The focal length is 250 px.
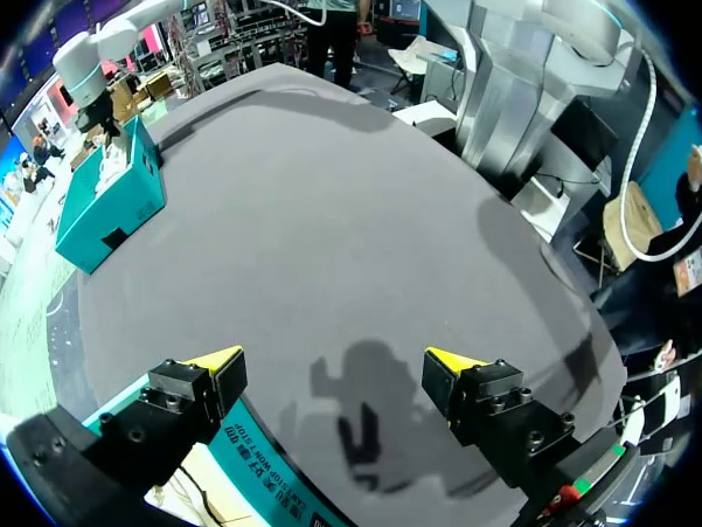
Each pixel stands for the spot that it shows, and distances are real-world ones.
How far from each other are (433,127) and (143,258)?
3.646 feet

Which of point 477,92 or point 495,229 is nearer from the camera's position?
point 495,229

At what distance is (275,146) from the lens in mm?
508

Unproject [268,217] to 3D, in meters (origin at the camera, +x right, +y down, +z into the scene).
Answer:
(-0.147, -0.081, 0.418)

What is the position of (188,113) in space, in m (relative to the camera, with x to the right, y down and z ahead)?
(-0.590, -0.549, 0.634)

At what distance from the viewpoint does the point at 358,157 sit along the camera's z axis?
0.487 m

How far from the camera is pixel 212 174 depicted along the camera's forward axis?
0.474 metres

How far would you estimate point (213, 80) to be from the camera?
2360mm

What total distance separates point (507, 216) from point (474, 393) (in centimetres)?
47.9

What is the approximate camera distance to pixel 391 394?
0.976ft

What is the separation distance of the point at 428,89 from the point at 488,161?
0.679m

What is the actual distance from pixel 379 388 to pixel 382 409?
0.101ft

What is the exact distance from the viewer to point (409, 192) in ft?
1.464

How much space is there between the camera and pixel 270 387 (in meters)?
0.298

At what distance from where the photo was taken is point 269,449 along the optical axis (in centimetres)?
24.1

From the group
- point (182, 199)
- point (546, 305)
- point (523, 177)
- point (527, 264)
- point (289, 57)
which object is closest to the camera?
point (546, 305)

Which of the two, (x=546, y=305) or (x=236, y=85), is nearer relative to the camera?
(x=546, y=305)

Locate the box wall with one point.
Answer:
[261, 475]
